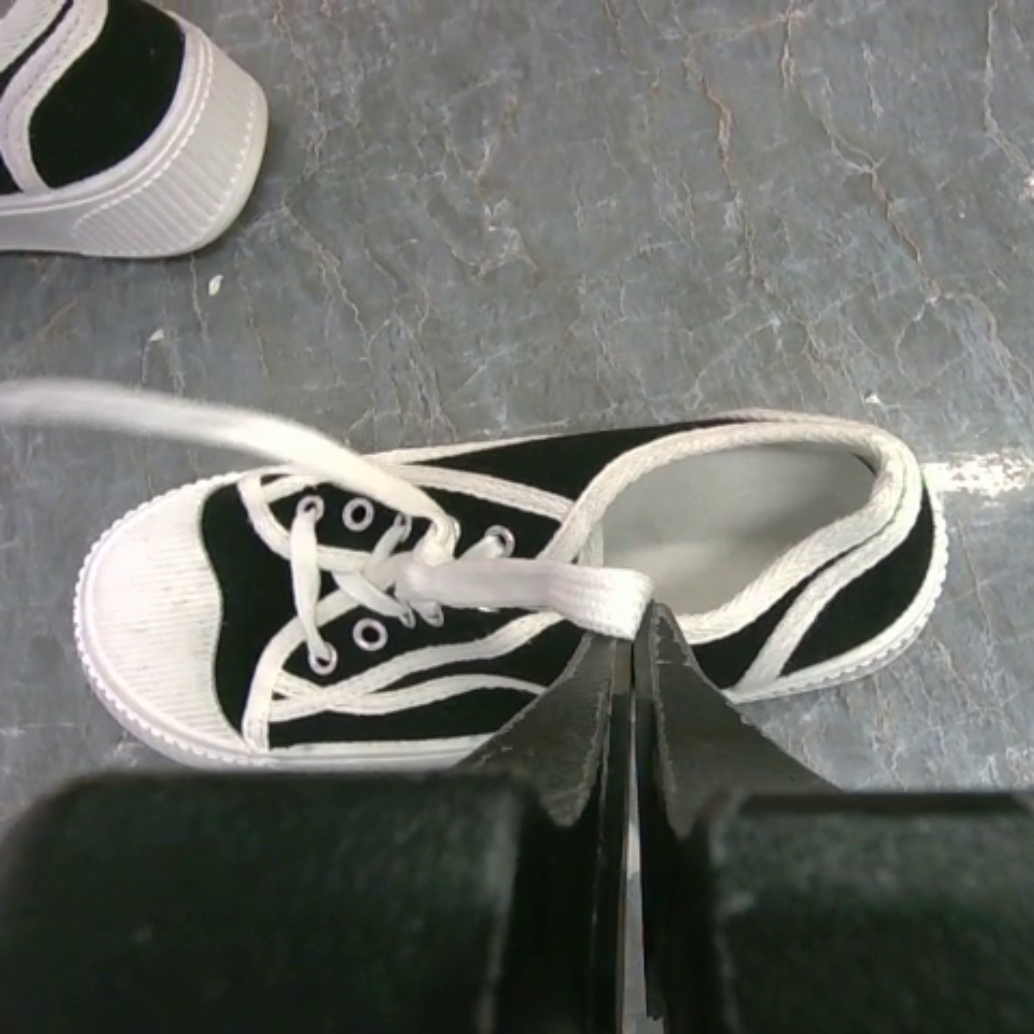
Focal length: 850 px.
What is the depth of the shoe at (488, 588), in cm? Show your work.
Actual size ≈ 23.4 cm
Edges: (83, 571), (931, 608)
Size in pixels = √((931 − 83)² + (608 − 571)²) = 849 px
Distance from the camera = focal length × actual size ÷ size in pixels = 850 × 23.4 ÷ 849 = 23.4 cm
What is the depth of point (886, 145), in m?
0.293
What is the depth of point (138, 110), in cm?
25.3
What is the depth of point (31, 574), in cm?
28.3
